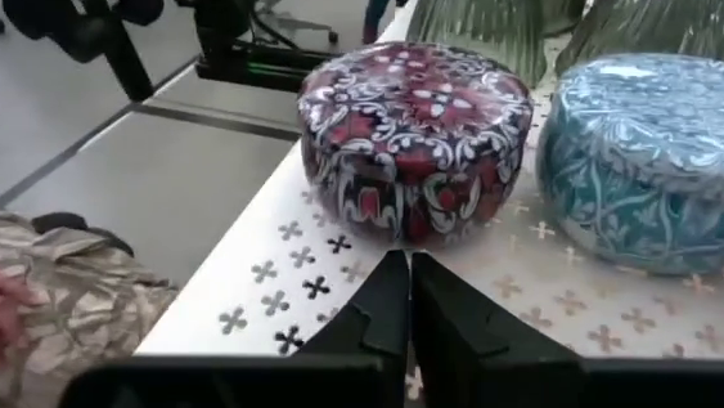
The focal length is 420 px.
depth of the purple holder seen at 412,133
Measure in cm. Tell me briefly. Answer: From the viewpoint of this photo, the purple holder seen at 412,133 is 9.7 cm away.
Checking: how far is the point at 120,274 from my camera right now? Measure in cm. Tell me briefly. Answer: From the lens, the point at 120,274 is about 51.9 cm away.
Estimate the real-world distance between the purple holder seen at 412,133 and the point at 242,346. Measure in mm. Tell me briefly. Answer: The purple holder seen at 412,133 and the point at 242,346 are 65 mm apart.
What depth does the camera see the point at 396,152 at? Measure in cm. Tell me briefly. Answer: From the viewpoint of this photo, the point at 396,152 is 9.3 cm away.
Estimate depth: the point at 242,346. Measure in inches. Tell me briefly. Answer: Along the camera's viewing axis, the point at 242,346 is 4.0 in out.
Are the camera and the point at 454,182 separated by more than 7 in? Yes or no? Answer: no
